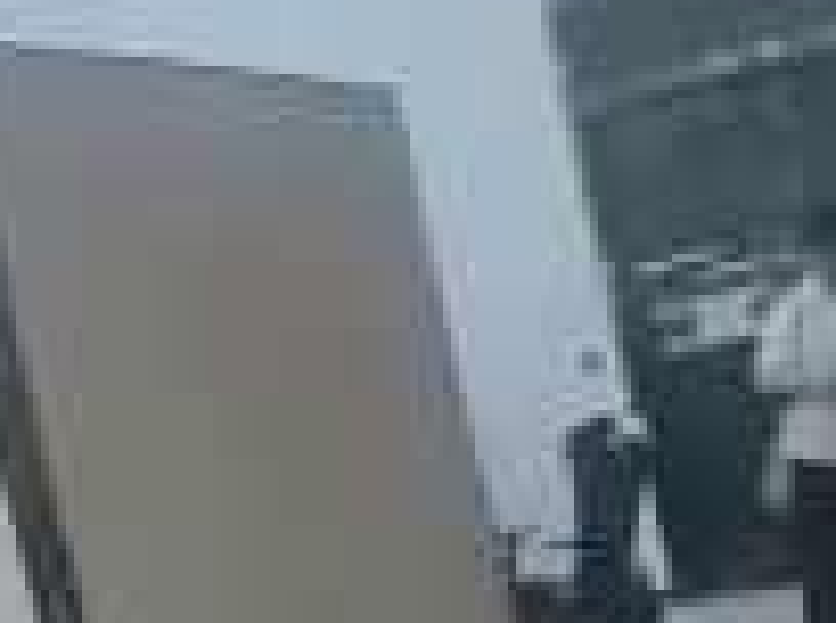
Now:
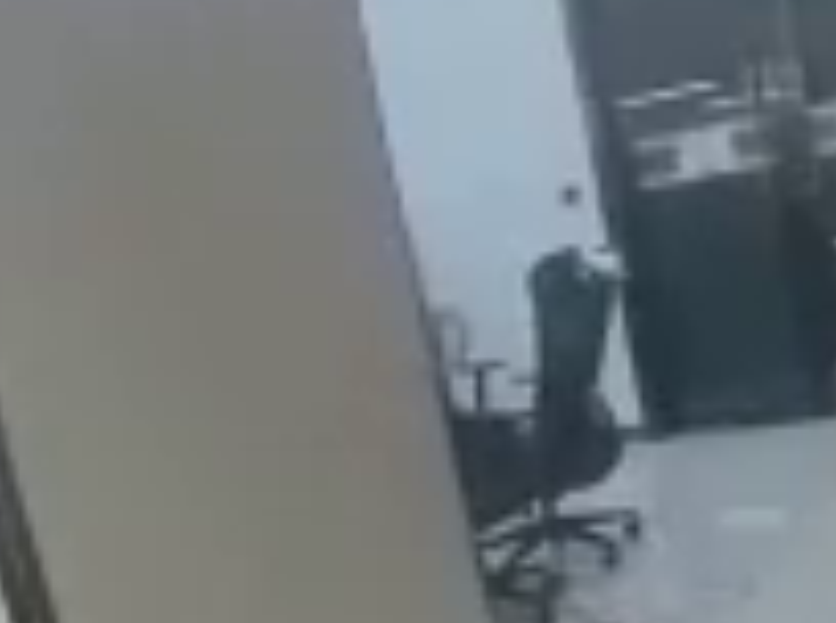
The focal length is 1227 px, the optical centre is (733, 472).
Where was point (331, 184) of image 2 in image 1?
[393, 357]
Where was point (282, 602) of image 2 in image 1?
out of view
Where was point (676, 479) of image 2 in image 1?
out of view
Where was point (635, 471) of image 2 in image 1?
out of view
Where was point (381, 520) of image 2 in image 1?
out of view
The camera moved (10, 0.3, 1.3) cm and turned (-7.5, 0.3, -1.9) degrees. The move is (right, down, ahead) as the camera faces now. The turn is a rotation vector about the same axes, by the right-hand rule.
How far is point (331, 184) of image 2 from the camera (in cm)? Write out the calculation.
In image 1: (393, 357)
Lens distortion: too large to triangulate
Depth by eye ≈ 205.9 cm
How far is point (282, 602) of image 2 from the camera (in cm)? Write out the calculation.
In image 1: out of view, so can't triangulate
Depth by eye ≈ 191.8 cm
